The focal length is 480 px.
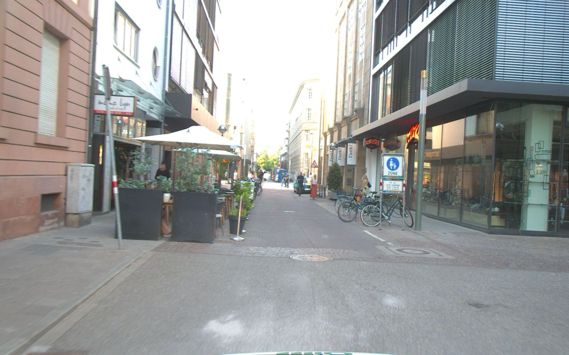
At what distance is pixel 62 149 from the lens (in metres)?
10.7

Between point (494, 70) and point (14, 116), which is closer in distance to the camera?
point (14, 116)

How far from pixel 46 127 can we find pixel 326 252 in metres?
6.54

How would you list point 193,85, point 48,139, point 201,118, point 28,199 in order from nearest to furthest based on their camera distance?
1. point 28,199
2. point 48,139
3. point 201,118
4. point 193,85

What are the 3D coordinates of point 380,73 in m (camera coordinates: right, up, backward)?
(5.42, 5.72, -28.47)

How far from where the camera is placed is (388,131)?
82.6 feet

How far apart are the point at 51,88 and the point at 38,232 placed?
10.0 feet

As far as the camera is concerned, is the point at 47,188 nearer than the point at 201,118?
Yes

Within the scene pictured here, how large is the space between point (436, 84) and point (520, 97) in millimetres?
5086

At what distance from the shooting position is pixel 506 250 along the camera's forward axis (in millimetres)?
11229

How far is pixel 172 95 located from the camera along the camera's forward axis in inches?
935

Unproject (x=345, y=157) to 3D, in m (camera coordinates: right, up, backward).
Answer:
(4.47, 1.30, -38.05)

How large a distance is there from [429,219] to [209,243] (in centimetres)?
1082

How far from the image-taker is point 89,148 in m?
12.2

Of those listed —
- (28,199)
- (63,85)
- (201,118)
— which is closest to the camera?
(28,199)

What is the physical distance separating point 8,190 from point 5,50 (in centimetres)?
231

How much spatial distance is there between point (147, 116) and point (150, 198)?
9.63 metres

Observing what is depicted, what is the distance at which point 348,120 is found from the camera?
37670 millimetres

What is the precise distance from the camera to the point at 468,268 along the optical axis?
8509 mm

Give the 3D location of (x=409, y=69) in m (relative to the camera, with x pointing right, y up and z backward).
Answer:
(5.59, 4.67, -22.19)

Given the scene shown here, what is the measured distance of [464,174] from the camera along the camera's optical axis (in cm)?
1594

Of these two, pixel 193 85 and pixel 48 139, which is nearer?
pixel 48 139

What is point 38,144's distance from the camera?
9.45 m
